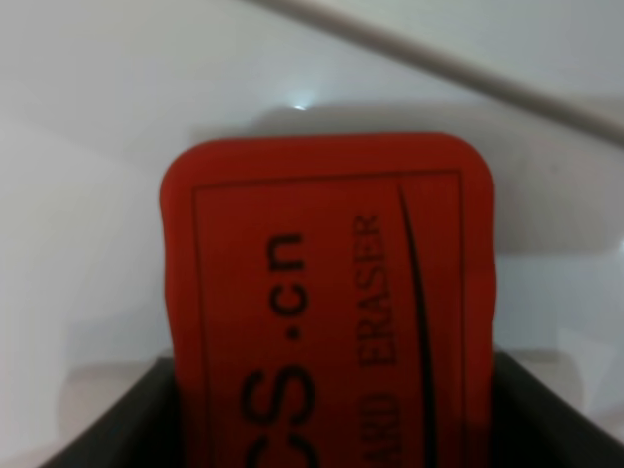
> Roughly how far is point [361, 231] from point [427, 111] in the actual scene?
~31 millimetres
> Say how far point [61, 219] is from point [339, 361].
~61 millimetres
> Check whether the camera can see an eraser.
yes
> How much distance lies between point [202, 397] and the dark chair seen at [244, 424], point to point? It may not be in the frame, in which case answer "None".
None
